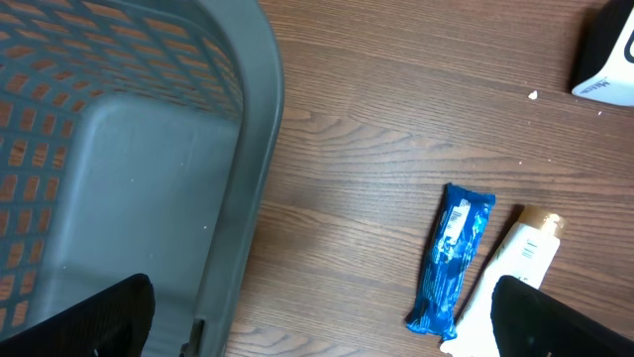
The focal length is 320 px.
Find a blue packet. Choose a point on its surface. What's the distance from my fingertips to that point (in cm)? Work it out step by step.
Where the fingertips would meet: at (315, 293), depth ≈ 9.5 cm
Blue packet: at (468, 207), depth ≈ 38.4 cm
Forward = object depth − fingertip depth = 38.4 − 9.5 = 28.9 cm
Right of the fingertips ≈ 18.0 cm
Down from the fingertips ≈ 0.0 cm
Total distance = √(forward² + right² + down²) = √(28.9² + 18.0² + 0.0²) = 34.0 cm
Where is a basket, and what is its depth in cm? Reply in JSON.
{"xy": [142, 79], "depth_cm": 32.8}
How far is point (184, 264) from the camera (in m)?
0.41
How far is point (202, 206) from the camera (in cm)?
41.1
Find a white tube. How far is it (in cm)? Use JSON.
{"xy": [525, 254], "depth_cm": 37.2}
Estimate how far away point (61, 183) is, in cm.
39.1
